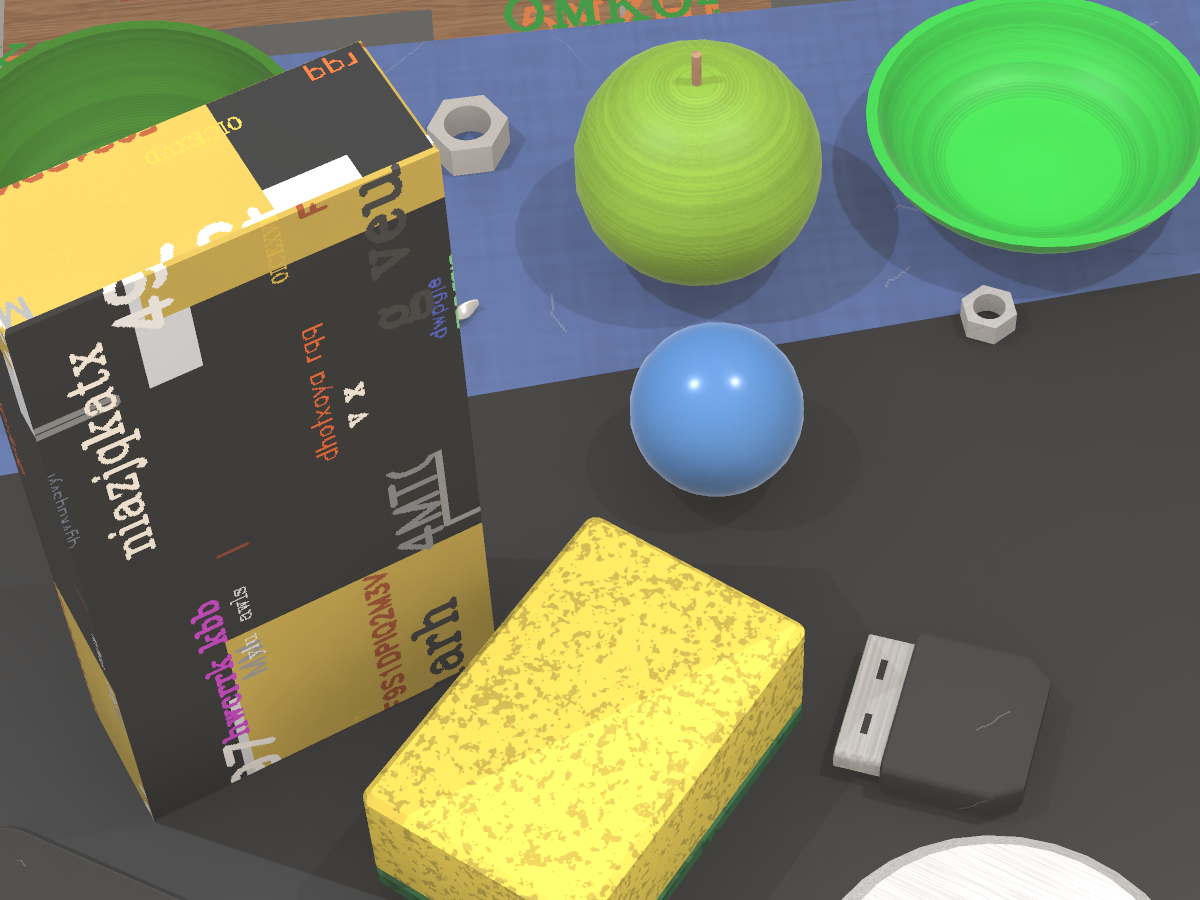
Which is closer: the spot at column 200, row 458, the nut @ column 988, row 303? Tell me briefly.

The spot at column 200, row 458 is in front.

Looking at this photo, what's the depth of the ball @ column 716, row 409? A rough figure will do. Tell me briefly.

708 mm from the camera.

which is deeper the box @ column 247, row 421 or the spot at column 379, row 20
Tell me briefly.

The spot at column 379, row 20 is farther.

How much depth separates the sponge @ column 591, row 735 from the spot at column 1157, row 199? A rough figure will do. Tell me briefly.

It's 122 mm deeper.

